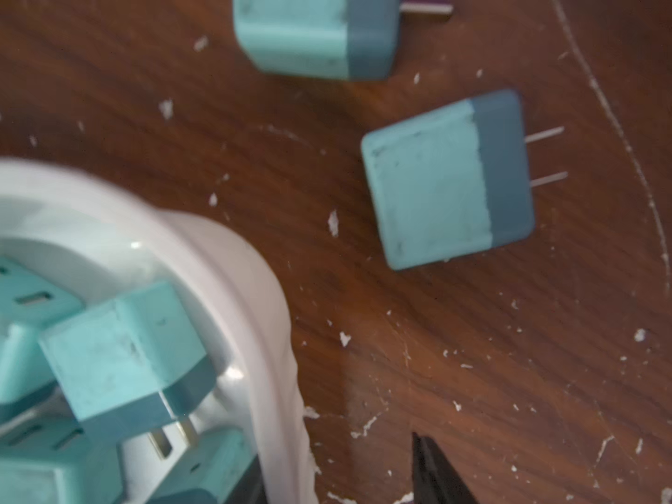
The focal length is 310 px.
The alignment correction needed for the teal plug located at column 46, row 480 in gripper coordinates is 10 centimetres to the left and 2 centimetres down.
